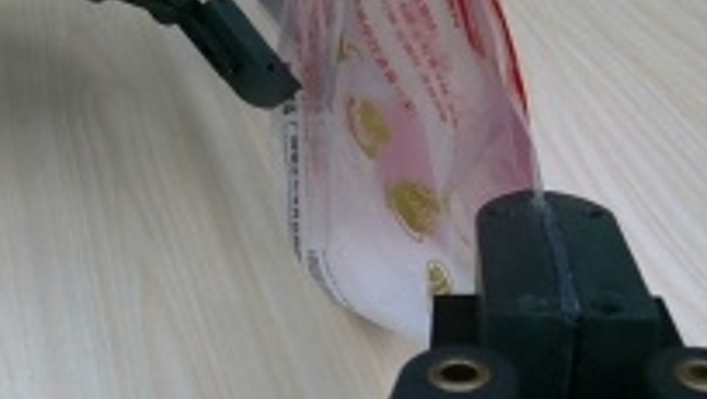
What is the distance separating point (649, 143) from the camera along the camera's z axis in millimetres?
336

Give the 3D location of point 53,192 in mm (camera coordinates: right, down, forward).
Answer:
(-124, -3, 341)

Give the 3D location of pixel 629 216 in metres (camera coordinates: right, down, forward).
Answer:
(0.120, 0.007, 0.314)

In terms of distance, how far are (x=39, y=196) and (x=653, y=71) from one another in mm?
289

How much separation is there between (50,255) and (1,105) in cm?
9.1

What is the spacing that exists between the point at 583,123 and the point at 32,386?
251 millimetres

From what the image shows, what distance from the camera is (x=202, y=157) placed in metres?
0.35

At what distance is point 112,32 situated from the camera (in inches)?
15.66

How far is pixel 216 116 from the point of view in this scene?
0.36 metres

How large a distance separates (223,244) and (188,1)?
0.354ft

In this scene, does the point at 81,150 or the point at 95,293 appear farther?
the point at 81,150

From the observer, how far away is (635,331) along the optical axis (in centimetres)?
7.6

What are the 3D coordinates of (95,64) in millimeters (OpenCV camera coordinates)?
(-121, -65, 385)

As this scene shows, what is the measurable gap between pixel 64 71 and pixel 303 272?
0.538ft

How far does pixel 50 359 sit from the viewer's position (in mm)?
296

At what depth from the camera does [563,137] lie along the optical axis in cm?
34.2

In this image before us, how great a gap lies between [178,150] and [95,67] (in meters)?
0.07

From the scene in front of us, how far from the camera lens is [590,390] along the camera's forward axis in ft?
0.25

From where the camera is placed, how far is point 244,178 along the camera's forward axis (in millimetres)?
338
